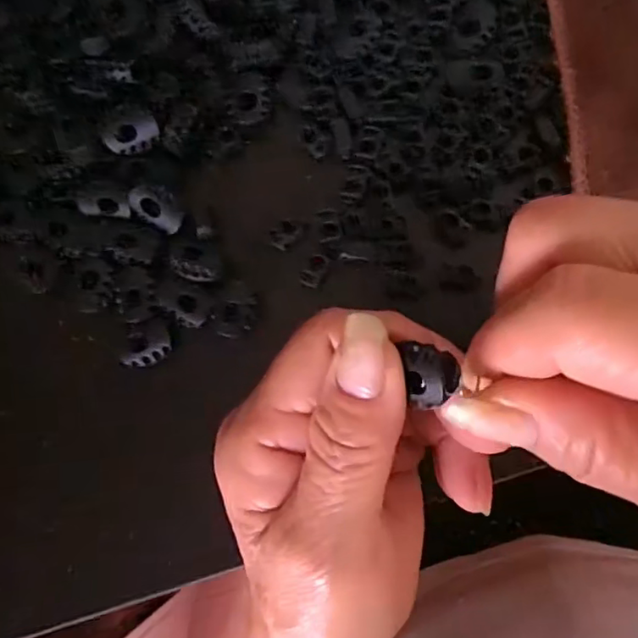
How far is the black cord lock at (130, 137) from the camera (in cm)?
22.3
